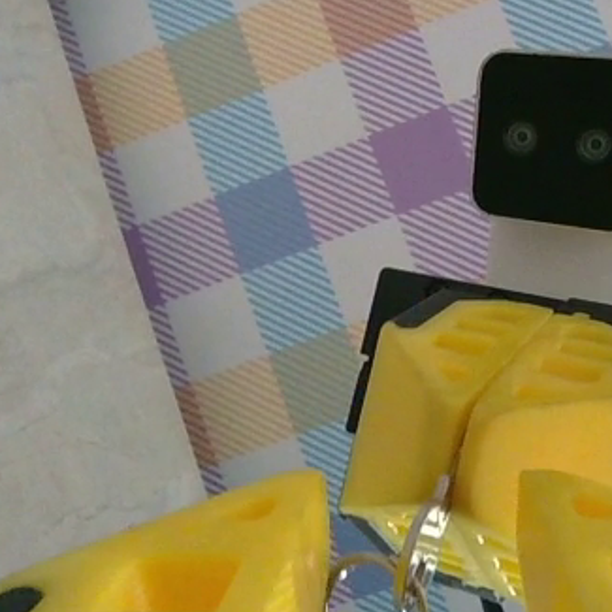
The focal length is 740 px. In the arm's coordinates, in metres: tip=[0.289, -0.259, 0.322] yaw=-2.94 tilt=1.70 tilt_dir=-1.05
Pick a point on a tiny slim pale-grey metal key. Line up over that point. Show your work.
Tiny slim pale-grey metal key: at (424, 539)
Going straight down, the gripper lands at: (423, 508)
Gap right in the picture: about 0.004 m
Gap up in the picture: about 0.001 m
Picture right, in the arm's axes = (cos(yaw), sin(yaw)) = (cos(-2.94), sin(-2.94)) = (-0.980, -0.200)
Picture up, in the arm's axes = (-sin(yaw), cos(yaw)) = (0.200, -0.980)
Move = gap right * picture right + gap up * picture up = 0.004 * (-0.980, -0.200) + 0.001 * (0.200, -0.980) = (-0.004, -0.002) m
New position = tip + move = (0.289, -0.259) + (-0.004, -0.002) = (0.285, -0.261) m
Distance to move = sqrt((-0.004)^2 + (-0.002)^2) = 0.004 m
Lined up before the move (within 0.02 m)? 0.004 < 0.02, so yes
